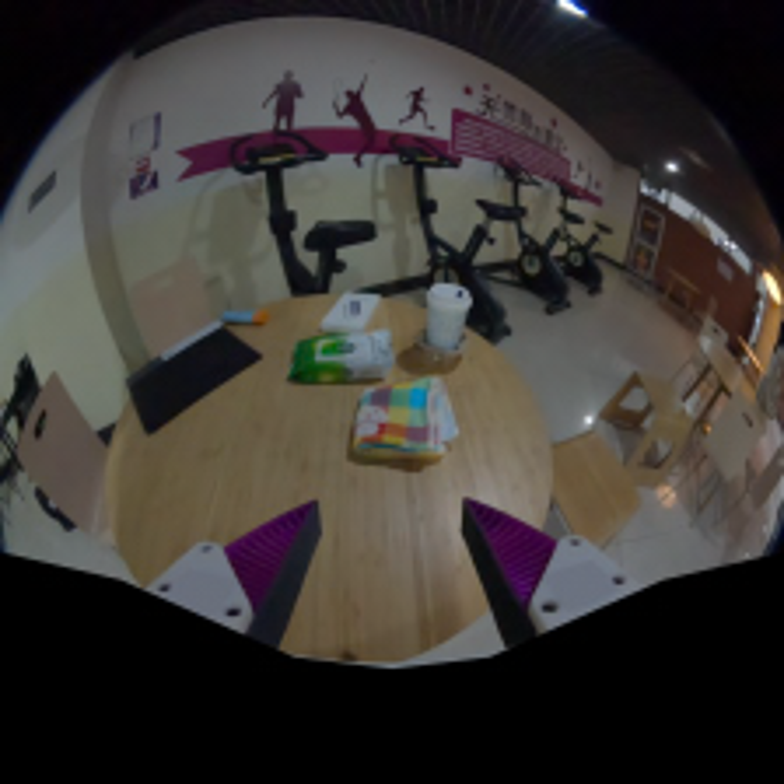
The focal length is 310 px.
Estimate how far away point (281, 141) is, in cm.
130.4
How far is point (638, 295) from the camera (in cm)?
390.5
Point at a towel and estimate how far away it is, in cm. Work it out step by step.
Location: (414, 421)
Opposite edges: (358, 420), (453, 420)
Size in the image = 453 - 358 = 95 px
Actual size ≈ 15.2 cm
Depth = focal length × actual size / size in the image = 310 × 15.2 / 95 = 49.6 cm
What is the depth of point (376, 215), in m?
2.172
